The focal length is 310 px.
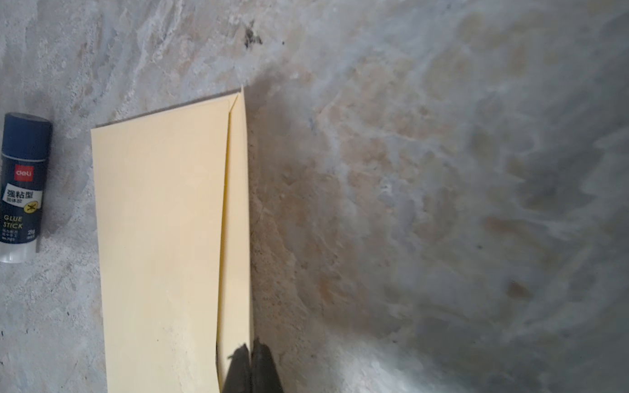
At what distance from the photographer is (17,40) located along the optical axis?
0.194 m

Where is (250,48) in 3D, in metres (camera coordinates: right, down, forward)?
(-0.028, -0.059, 0.126)

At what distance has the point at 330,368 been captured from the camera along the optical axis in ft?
0.399

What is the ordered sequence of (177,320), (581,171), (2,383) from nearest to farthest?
(581,171)
(177,320)
(2,383)

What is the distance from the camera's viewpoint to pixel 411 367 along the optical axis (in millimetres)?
112

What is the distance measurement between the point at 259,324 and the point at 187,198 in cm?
6.4

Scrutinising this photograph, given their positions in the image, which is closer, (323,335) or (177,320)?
(323,335)

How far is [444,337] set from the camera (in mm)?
109

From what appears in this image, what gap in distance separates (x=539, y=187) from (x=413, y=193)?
31mm

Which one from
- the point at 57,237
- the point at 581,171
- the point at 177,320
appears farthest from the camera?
the point at 57,237

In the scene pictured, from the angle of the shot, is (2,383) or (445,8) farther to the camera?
(2,383)

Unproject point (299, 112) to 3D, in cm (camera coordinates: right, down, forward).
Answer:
(-0.7, -3.0, 12.1)

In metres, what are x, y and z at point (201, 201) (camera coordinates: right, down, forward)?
(-0.054, 0.003, 0.137)

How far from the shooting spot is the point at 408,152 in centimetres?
10.9

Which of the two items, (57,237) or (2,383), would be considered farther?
(2,383)

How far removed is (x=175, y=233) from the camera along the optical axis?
14.4 centimetres

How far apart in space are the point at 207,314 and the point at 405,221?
0.312ft

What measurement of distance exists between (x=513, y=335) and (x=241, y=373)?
0.079m

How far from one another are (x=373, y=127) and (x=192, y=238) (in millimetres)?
92

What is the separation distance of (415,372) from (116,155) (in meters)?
0.173

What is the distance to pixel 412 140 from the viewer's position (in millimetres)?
108

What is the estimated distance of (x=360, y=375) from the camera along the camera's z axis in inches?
4.65

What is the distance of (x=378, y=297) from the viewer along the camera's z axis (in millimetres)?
115
